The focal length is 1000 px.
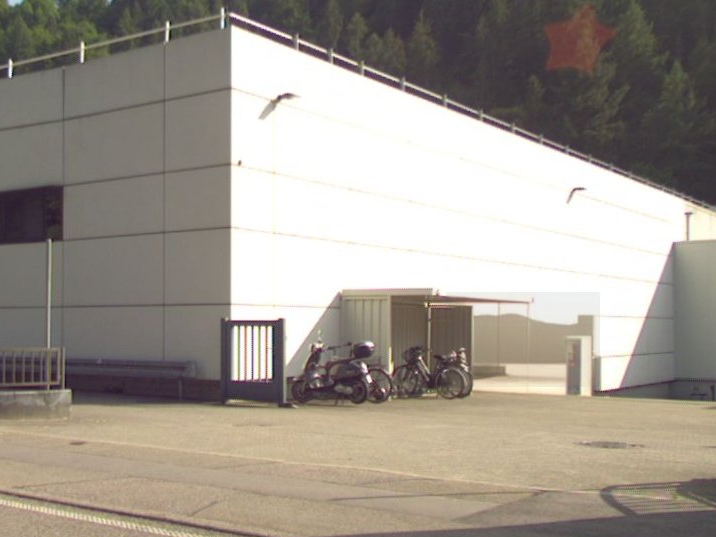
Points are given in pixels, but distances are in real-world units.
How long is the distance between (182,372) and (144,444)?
8494 millimetres

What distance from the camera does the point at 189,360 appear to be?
19522 millimetres

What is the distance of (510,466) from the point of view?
32.4 feet

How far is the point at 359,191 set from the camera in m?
23.5

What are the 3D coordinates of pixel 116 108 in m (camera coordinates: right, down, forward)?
(-5.12, -3.32, 20.79)

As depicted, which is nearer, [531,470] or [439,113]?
[531,470]

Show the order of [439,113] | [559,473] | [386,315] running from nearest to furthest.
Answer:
[559,473] → [386,315] → [439,113]

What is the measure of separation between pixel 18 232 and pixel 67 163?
7.89ft

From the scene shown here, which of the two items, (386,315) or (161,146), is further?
(386,315)

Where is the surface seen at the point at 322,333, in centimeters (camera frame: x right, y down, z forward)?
(-80, 137, 2194)

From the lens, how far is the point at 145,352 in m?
20.1

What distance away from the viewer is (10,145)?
2221cm

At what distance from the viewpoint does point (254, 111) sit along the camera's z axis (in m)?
20.1

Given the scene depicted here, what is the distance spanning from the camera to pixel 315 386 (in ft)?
64.7

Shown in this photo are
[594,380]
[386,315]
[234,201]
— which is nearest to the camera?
[234,201]

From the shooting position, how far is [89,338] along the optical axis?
20937 millimetres

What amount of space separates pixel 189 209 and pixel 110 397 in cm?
417

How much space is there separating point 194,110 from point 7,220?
243 inches

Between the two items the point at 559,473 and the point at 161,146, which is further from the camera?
the point at 161,146

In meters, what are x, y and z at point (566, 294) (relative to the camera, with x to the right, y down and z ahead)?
(6.78, 0.88, 35.59)

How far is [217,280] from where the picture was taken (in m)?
19.3

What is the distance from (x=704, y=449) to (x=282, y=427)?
17.2 ft

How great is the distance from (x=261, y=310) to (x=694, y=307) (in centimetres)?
3146
